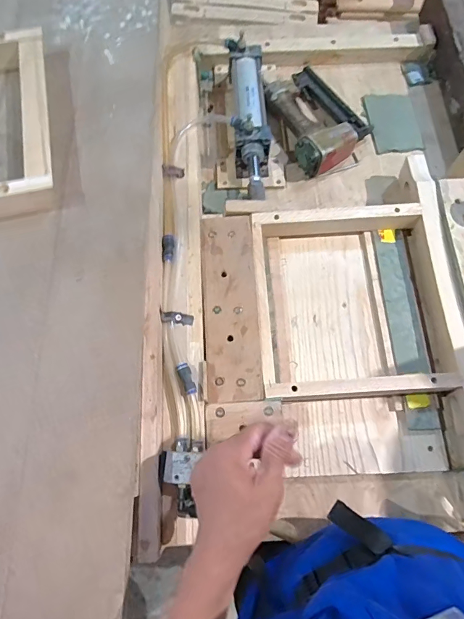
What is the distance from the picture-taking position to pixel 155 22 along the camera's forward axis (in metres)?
0.663

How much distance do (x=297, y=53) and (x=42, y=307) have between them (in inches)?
28.14

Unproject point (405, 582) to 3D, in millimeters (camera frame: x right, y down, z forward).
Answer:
(137, 215, 318)

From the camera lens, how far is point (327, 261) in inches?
26.45

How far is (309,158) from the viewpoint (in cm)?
69.8

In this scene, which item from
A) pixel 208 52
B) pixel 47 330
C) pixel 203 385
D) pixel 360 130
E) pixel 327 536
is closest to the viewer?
pixel 327 536

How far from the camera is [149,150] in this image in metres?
0.585

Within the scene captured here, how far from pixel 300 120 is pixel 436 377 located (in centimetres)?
50.5

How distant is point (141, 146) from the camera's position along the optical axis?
1.880ft

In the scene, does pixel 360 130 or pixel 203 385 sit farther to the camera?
pixel 360 130

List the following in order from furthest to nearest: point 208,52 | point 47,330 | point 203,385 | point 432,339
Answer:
point 208,52 → point 432,339 → point 203,385 → point 47,330

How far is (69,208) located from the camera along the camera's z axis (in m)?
0.540

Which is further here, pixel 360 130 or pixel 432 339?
pixel 360 130

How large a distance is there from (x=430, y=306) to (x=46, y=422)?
56.3 centimetres

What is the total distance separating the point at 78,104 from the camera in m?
0.601

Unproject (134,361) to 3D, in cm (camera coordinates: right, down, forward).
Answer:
(-11.4, 6.1, 47.0)

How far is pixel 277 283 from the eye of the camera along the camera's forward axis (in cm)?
64.9

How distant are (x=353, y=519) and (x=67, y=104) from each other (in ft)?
2.182

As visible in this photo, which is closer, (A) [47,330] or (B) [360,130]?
(A) [47,330]

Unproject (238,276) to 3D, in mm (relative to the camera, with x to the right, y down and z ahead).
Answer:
(10, -49, 600)

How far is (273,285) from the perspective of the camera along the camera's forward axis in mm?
647

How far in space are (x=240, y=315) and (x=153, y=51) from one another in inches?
17.58

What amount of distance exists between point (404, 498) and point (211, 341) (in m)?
0.349
